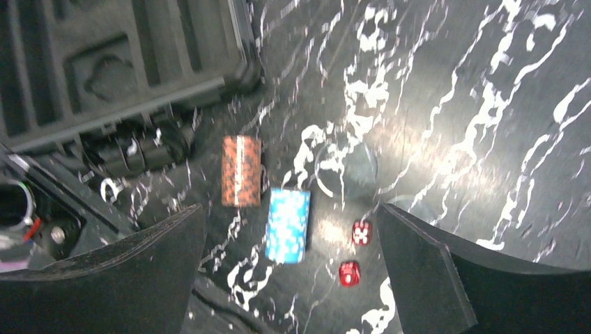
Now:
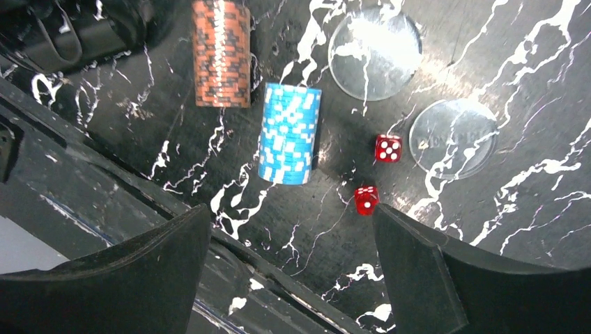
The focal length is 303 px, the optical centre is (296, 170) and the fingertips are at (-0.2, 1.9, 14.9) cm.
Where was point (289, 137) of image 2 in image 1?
[288, 226]
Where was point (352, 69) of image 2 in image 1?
[332, 178]
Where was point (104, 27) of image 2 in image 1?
[162, 150]
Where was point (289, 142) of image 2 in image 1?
[287, 229]
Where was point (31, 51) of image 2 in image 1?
[108, 164]
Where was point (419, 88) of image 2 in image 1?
[380, 190]
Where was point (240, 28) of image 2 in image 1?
[254, 153]
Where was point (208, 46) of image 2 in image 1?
[233, 165]
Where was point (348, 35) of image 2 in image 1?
[328, 154]
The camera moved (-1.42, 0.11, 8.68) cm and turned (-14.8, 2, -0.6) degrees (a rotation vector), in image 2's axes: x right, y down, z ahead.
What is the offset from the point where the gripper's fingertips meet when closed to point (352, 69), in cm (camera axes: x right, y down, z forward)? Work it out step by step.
Match in image 1: (332, 178)
Lens distortion: small
Corrected for the turn = (332, 178) rotated by (14.8, -2, 0.6) degrees = (322, 99)
Shift in x = 322 − 352 = -30 px
Pixels from centre = 322 − 296 = 26 px
Depth = (focal length × move right − pixels from centre × move ahead) ÷ shift = (303 × (-1.42) − 26 × 8.68) ÷ (-30) = (-430.26 − 225.68) ÷ (-30) = -655.94 ÷ (-30) = 21.9 cm
Right of the camera = (x − centre x) × depth ÷ focal length = (352 − 296) × 21.9 ÷ 303 = 4.0 cm
Down from the camera = (y − centre y) × depth ÷ focal length = (69 − 170) × 21.9 ÷ 303 = -7.3 cm
Offset = (right, down, depth) − fingertips = (4.0, -7.3, 21.9) − (-0.2, 1.9, 14.9) = (4.2, -9.2, 7.0) cm
Between the fingers? no
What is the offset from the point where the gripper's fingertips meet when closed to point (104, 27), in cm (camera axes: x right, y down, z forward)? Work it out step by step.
Match in image 1: (162, 150)
Lens distortion: small
Corrected for the turn = (162, 150) rotated by (14.8, -2, 0.6) degrees = (142, 65)
Shift in x = 142 − 104 = 38 px
Pixels from centre = 142 − 296 = -154 px
Depth = (focal length × move right − pixels from centre × move ahead) ÷ shift = (303 × (-1.42) − (-154) × 8.68) ÷ 38 = (-430.26 − (-1336.72)) ÷ 38 = 906.46 ÷ 38 = 23.9 cm
Right of the camera ≈ -15.3 cm
Down from the camera ≈ -11.4 cm
Offset = (right, down, depth) − fingertips = (-15.3, -11.4, 23.9) − (-0.2, 1.9, 14.9) = (-15.1, -13.3, 9.0) cm
Between the fingers? no
